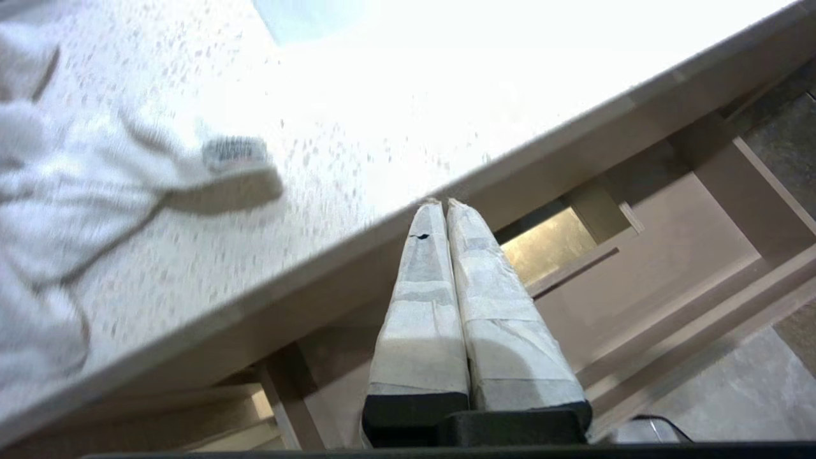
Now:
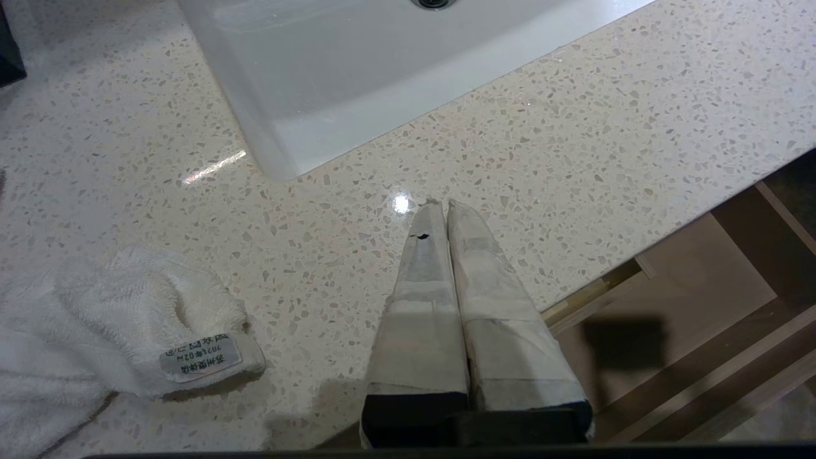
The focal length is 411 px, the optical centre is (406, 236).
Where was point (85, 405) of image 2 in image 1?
[135, 212]
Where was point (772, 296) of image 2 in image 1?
[757, 256]
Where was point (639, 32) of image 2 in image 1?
out of view
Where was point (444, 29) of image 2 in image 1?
out of view
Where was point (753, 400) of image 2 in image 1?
[730, 330]
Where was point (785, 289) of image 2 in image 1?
[766, 243]
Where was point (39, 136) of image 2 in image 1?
[87, 20]
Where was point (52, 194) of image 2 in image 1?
[100, 64]
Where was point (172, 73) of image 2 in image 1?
out of view
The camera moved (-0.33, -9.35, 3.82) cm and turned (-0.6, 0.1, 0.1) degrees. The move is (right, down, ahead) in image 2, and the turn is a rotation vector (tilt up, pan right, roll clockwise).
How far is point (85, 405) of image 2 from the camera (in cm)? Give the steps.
Same point in image 1: (135, 212)
Lens distortion: small
With the camera's turn undone = (135, 212) rotated by (0.6, -0.1, -0.1) degrees = (134, 208)
Disparity in y = 208 - 405 = -197 px
Pixels from centre = 208 - 236 = -28 px
Depth = (focal length * move down - pixels from centre * move ahead) / disparity = (411 * (-9.35) - (-28) * 3.82) / (-197) = (-3842.85 - (-106.96)) / (-197) = -3735.89 / (-197) = 19.0 cm
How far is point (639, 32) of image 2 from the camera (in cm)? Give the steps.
Same point in image 1: out of view, so can't triangulate
Depth by eye: about 25.8 cm
